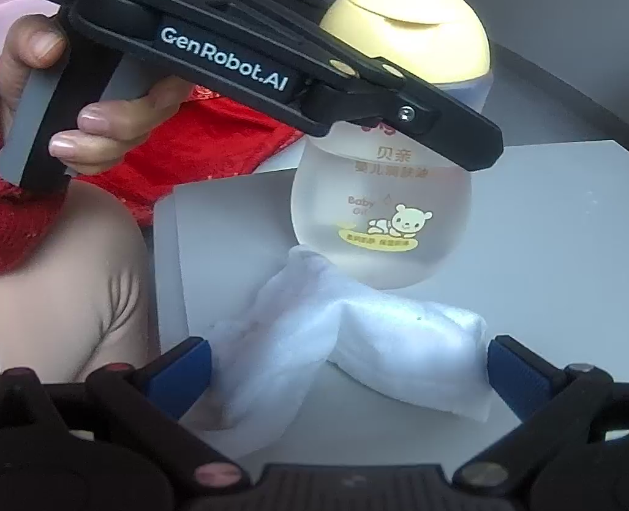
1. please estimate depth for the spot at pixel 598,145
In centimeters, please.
35.1 centimetres.
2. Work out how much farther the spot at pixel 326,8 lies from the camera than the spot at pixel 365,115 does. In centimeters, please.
3.4 centimetres.
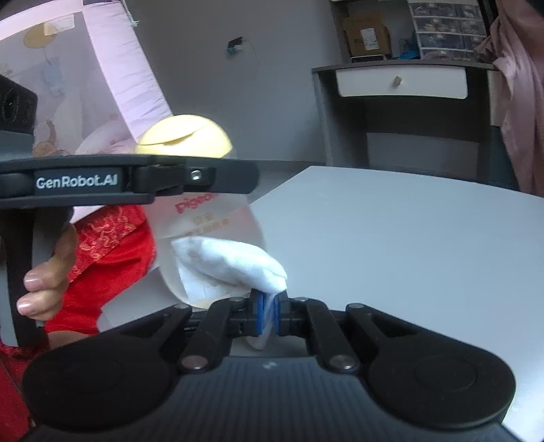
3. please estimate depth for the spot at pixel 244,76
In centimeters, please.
178.8 centimetres.
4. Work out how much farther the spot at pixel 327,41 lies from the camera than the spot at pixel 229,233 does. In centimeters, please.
112.3 centimetres.
